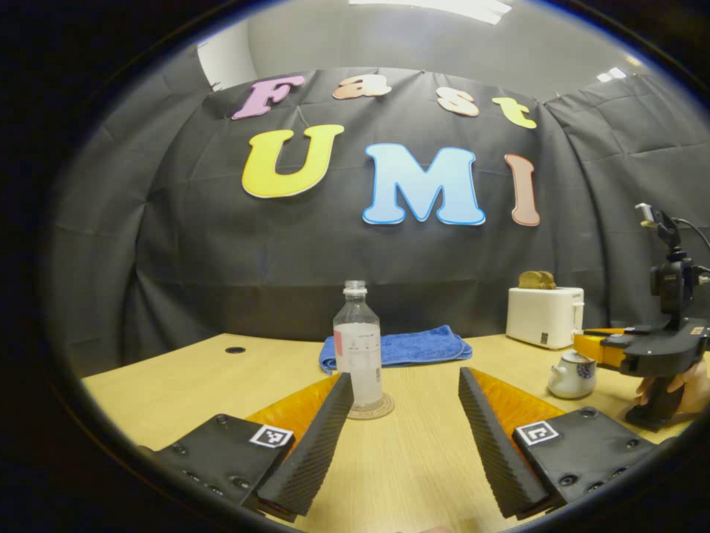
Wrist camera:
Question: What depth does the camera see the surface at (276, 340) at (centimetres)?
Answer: Close to 66.5 centimetres.

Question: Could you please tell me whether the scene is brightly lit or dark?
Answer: It is brightly lit.

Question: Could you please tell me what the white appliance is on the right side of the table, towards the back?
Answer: A toaster with bread in it.

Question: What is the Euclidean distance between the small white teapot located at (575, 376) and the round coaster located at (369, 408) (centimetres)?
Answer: ~30.9 centimetres

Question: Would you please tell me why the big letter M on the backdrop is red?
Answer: The M is actually light blue.

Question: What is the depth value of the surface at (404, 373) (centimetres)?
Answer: The depth is 42.8 centimetres.

